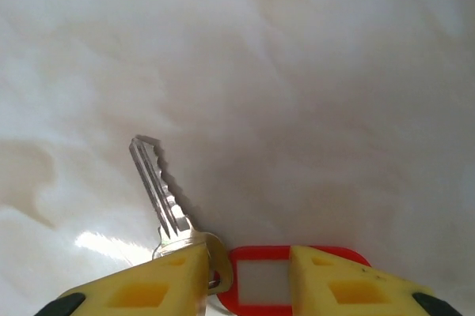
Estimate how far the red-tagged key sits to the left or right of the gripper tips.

0.3cm to the right

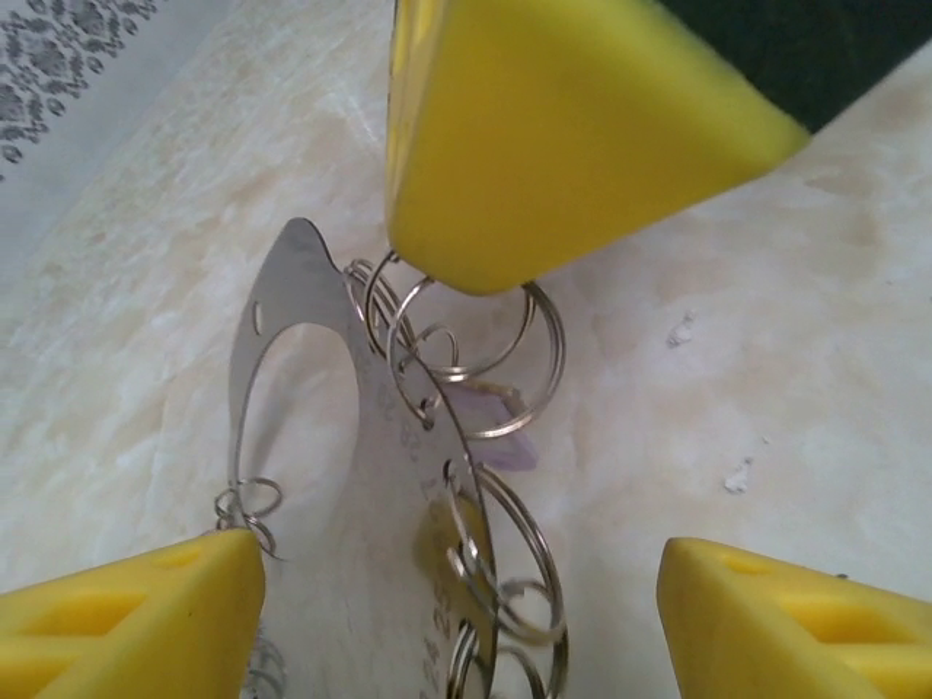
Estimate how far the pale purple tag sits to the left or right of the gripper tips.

0.6cm to the right

